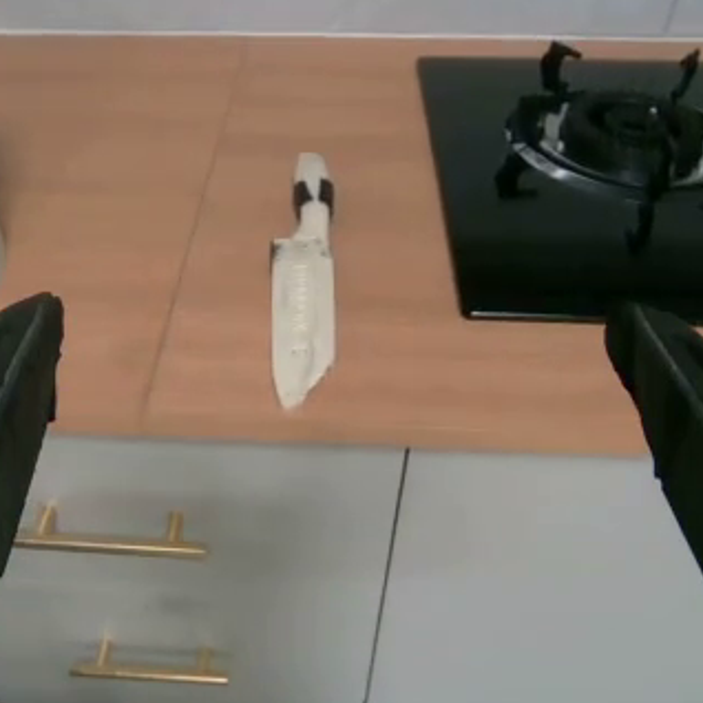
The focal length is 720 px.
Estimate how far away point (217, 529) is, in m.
0.51
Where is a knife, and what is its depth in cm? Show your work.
Position in the image: (301, 261)
Edge pixels: (273, 280), (332, 280)
Size in pixels = 332 - 273 = 59 px
Real size ≈ 3.9 cm
Distance from the camera = focal length · real size / size in pixels = 720 · 3.9 / 59 = 47.6 cm
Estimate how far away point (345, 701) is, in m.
0.74
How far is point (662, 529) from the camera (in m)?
0.47
